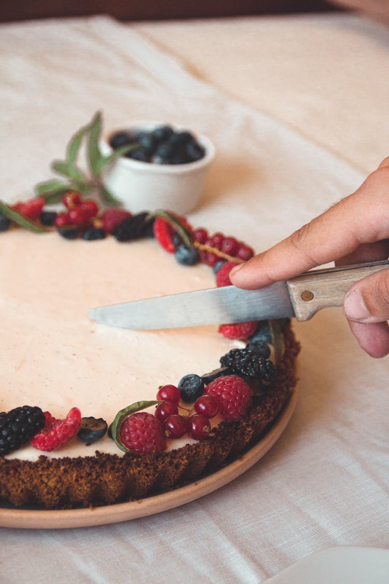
For the raspberry seen at (57, 431), is its width over 40 mm? Nope
Is the redcurrant cluster seen at (183, 421) more than 10 mm in width? Yep
Could you tell me how long the blackberry seen at (249, 364) is in the real world? A rough figure will do. 28 mm
I'm wondering whether the white ceramic bowl seen at (155, 178) is less wide than 30 mm. Nope
So how far away from us is the redcurrant cluster seen at (183, 421) in this picture? A rough figure will do. 451 mm
whats closer to the camera the raspberry seen at (57, 431) or the green leaf seen at (94, 144) The raspberry
